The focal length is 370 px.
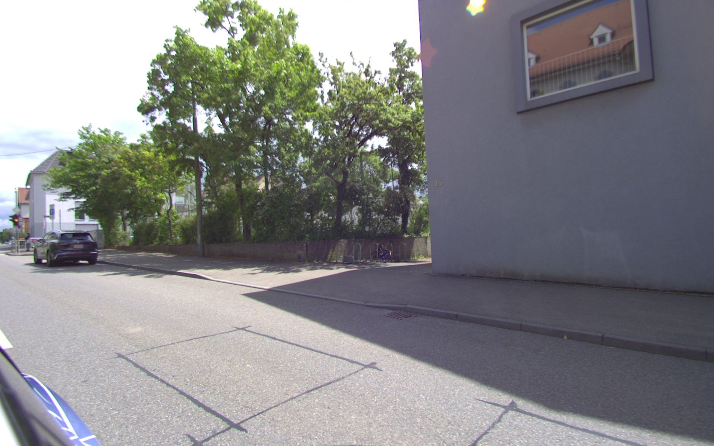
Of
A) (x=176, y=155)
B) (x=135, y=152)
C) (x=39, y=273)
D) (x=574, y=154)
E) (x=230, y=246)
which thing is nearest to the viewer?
(x=574, y=154)

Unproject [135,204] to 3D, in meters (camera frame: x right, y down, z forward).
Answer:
(-14.50, -1.10, 24.95)

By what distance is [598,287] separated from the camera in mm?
7451

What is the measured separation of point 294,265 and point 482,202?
22.4ft

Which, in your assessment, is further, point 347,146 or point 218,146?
point 347,146

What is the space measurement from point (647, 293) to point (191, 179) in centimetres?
2226

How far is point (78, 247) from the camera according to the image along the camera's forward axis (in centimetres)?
1697

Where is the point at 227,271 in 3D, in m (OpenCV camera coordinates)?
(-4.17, 1.62, 12.46)

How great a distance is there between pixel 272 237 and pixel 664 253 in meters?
13.2

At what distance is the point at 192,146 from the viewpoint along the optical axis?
19.0 m

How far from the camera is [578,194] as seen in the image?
8285mm

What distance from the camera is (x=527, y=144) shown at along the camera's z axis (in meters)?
8.98

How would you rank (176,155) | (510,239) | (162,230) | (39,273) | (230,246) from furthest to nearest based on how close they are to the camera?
1. (162,230)
2. (176,155)
3. (230,246)
4. (39,273)
5. (510,239)

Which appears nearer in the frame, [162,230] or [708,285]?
[708,285]

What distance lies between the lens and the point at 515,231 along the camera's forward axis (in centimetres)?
919

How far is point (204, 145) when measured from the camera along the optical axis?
1659 centimetres

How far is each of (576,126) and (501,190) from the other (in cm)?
211

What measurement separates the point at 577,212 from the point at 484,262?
2.42m

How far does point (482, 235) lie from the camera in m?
9.70

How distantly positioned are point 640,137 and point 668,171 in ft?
2.74

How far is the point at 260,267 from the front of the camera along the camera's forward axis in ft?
43.5

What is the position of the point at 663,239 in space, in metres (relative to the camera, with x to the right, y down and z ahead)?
(6.17, 0.34, 7.32)

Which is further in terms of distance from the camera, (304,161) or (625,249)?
(304,161)
